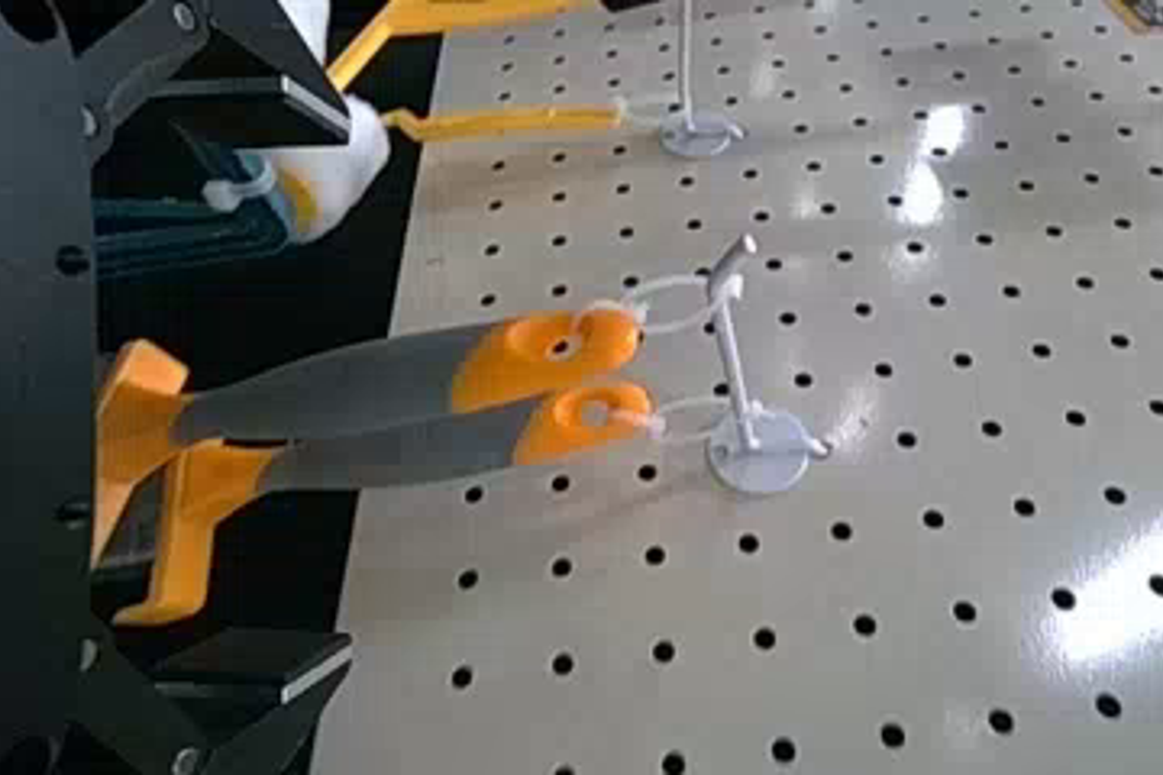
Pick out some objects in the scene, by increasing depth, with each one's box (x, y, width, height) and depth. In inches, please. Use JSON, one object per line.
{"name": "orange gray handled tool", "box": [94, 310, 546, 252], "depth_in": 6.9}
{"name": "orange gray handled tool", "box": [116, 384, 537, 242], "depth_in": 8.1}
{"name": "white metal pegboard hook", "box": [707, 236, 123, 258], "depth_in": 9.1}
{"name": "yellow handled tool", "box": [384, 107, 239, 35], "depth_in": 12.3}
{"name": "white metal pegboard hook", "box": [659, 0, 87, 158], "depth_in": 13.0}

